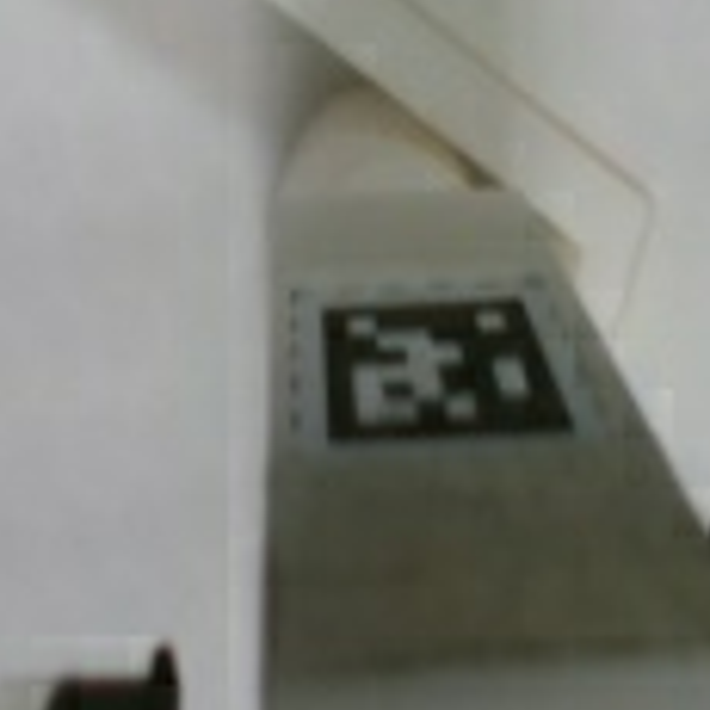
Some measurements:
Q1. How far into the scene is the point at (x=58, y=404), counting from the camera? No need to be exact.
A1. 15 centimeters or so.

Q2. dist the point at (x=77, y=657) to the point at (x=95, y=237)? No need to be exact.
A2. Approximately 4 centimeters.

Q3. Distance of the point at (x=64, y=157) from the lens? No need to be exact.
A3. Maybe 14 centimeters.

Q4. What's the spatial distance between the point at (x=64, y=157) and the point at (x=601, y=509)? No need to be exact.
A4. It comes to 10 centimeters.

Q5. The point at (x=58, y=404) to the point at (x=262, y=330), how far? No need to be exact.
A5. That's roughly 3 centimeters.

